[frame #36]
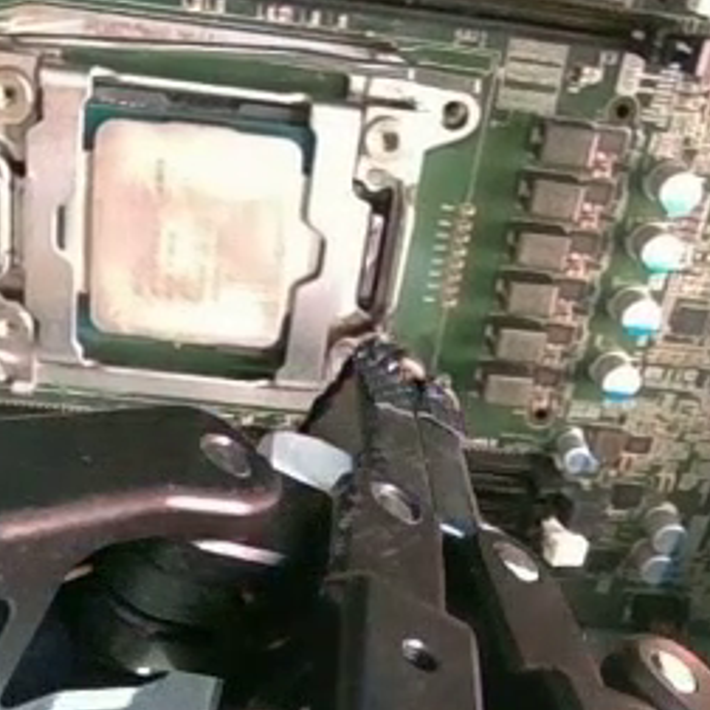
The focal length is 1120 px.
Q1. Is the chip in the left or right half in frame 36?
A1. Left.

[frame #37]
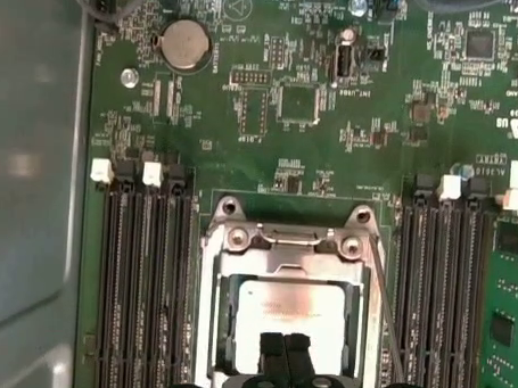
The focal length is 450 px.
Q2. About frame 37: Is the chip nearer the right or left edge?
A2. Right.

